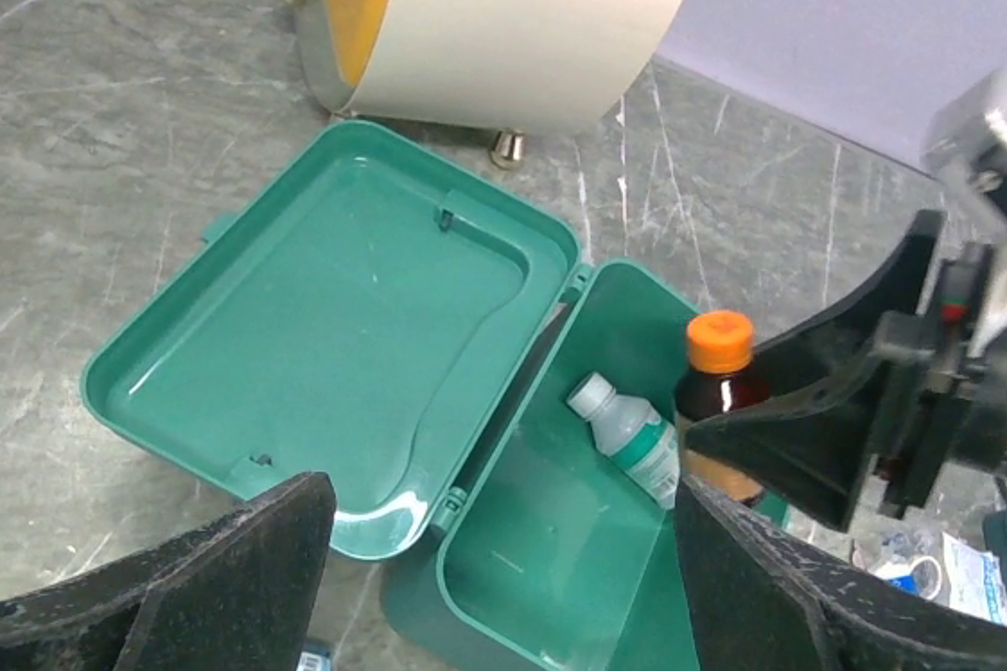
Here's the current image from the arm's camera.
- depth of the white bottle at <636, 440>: 44.7 cm
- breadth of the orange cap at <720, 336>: 2.8 cm
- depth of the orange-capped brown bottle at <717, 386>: 31.5 cm
